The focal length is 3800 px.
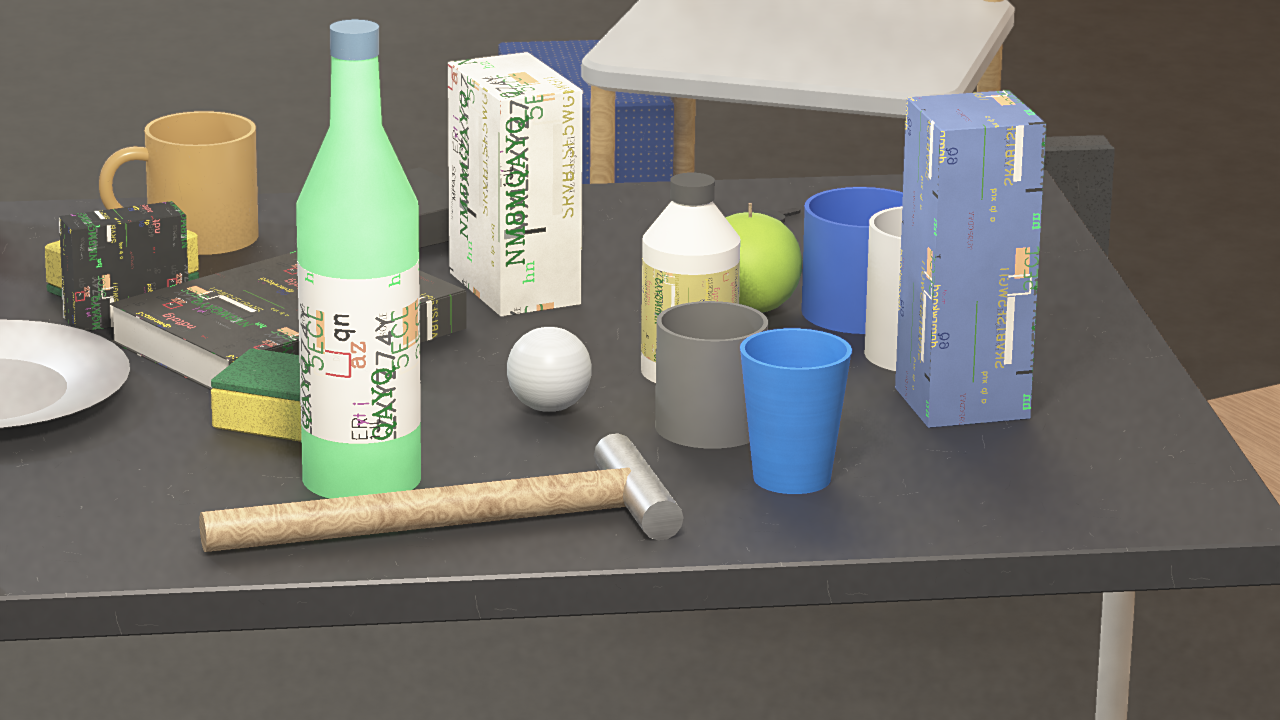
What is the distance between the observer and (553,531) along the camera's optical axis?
236.5 cm

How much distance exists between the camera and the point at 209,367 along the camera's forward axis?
101.23 inches

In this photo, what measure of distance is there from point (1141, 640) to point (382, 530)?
1.785 m

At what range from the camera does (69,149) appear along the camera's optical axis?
213.99 inches

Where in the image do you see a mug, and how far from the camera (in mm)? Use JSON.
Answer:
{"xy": [703, 373], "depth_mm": 2471}

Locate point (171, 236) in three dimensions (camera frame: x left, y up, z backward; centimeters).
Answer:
(32.9, 8.7, -267.3)

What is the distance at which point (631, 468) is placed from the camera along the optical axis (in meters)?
2.393

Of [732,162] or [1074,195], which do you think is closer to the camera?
[1074,195]

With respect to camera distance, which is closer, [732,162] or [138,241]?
[138,241]

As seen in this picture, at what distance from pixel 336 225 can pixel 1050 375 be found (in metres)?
0.554

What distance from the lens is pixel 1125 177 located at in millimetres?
5375

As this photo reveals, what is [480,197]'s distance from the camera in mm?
2709

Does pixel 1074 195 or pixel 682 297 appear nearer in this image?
pixel 682 297

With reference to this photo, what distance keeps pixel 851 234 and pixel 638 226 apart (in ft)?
0.897

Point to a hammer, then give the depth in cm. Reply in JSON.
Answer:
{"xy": [458, 505], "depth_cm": 235.6}

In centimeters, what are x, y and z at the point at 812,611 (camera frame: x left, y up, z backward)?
(-18.3, -26.7, -404.3)

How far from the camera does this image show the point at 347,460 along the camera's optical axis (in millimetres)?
2394

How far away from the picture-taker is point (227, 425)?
250.6cm

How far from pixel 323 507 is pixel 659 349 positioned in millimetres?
276
